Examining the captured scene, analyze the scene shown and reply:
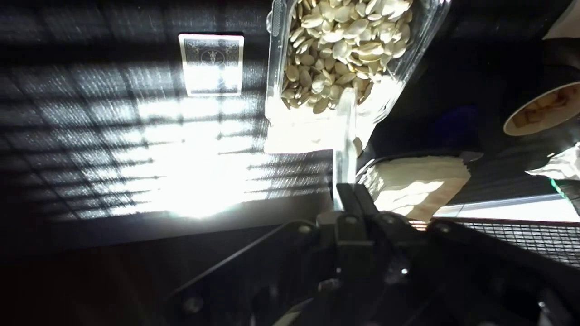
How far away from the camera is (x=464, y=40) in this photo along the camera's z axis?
0.405 metres

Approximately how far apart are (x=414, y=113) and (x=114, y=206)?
0.573 metres

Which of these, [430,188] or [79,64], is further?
[430,188]

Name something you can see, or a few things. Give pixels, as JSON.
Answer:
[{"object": "shallow square clear-plastic container", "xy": [277, 59]}]

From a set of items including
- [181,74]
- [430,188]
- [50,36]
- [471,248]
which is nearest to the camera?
[471,248]

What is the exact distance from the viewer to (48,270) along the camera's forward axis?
1079 millimetres

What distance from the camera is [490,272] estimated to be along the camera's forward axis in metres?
0.106

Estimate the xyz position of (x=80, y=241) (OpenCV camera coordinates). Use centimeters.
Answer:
(-48.5, 17.5, 76.2)

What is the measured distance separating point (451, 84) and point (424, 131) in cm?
12.7

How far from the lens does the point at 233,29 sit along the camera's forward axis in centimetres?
34.3

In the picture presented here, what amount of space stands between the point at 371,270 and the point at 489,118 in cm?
62.0

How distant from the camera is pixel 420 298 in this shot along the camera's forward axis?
88mm

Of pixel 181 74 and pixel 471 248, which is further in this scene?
pixel 181 74

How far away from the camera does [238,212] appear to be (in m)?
0.766

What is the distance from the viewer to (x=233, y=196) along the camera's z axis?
0.689 m

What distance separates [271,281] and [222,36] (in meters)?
0.305

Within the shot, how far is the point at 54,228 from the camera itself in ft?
2.236

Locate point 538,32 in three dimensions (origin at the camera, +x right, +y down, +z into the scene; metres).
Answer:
(0.303, -0.164, 0.411)
